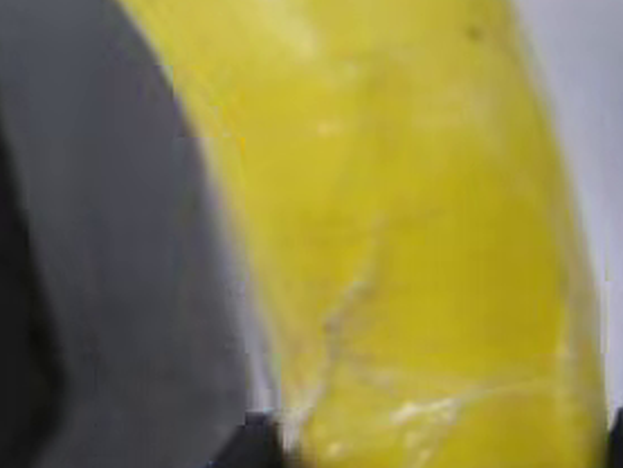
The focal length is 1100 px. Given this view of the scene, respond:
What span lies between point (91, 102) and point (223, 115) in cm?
21.8

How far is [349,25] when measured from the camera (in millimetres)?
93

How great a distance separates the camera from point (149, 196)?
306 millimetres

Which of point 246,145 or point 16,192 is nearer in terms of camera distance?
point 246,145

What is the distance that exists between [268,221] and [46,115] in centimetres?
22.8

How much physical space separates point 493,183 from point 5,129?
0.809 feet

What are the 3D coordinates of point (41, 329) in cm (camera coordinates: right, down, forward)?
(-7.3, 2.7, 31.7)

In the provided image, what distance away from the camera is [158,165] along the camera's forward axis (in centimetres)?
30.5

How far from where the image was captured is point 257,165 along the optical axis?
3.85 inches

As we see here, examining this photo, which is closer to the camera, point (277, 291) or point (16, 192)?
point (277, 291)

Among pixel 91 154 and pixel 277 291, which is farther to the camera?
pixel 91 154

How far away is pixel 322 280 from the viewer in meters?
0.096

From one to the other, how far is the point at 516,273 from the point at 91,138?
0.231 m

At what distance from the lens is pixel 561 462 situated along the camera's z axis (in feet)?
0.309

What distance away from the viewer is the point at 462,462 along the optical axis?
9.3cm

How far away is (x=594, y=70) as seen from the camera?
0.270m

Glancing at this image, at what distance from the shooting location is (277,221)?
9.7 centimetres

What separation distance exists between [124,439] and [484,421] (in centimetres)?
23.4

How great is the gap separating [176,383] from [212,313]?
2.2 cm

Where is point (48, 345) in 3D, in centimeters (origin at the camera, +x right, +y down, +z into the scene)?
(-7.1, 3.1, 31.7)

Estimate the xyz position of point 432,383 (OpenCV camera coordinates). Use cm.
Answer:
(1.0, 1.3, 9.3)
